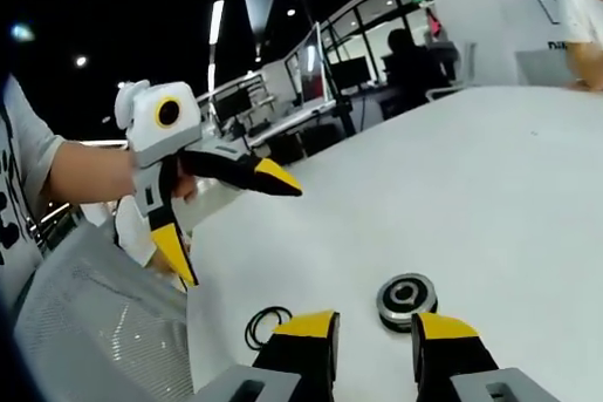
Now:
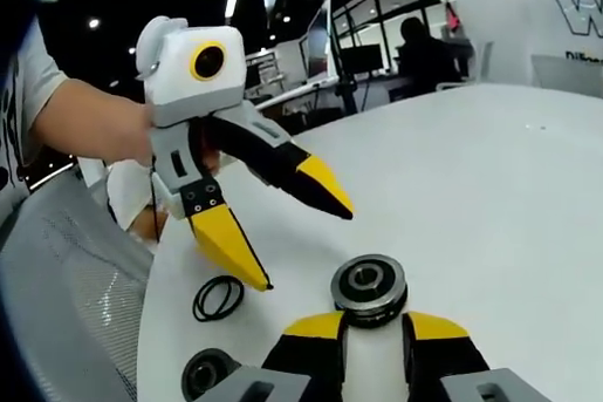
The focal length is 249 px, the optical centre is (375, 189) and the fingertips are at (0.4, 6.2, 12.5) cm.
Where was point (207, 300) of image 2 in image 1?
[259, 329]
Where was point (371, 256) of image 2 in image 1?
[406, 275]
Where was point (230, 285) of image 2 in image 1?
[278, 314]
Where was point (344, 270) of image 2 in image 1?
[386, 288]
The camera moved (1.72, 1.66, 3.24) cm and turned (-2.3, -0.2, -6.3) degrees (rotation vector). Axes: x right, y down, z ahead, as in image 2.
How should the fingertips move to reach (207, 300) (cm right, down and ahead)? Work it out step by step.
Match in image 1: (259, 329)
Lens distortion: too large to triangulate
Estimated depth: about 14.8 cm
Right of the camera: about -13.2 cm
Down from the camera: about 8.7 cm
From the fingertips = (right, down, depth) - fingertips = (-13.2, 8.7, 14.8) - (0.4, 6.2, 12.5) = (-13.6, 2.5, 2.3) cm
Would closing now pinch that exact spot? no
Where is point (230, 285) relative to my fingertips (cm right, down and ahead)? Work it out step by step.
Match in image 1: (278, 314)
Lens distortion: too large to triangulate
Estimated depth: about 16.0 cm
Right of the camera: about -11.4 cm
Down from the camera: about 7.5 cm
From the fingertips = (right, down, depth) - fingertips = (-11.4, 7.5, 16.0) - (0.4, 6.2, 12.5) = (-11.8, 1.3, 3.5) cm
Would closing now pinch that exact spot? no
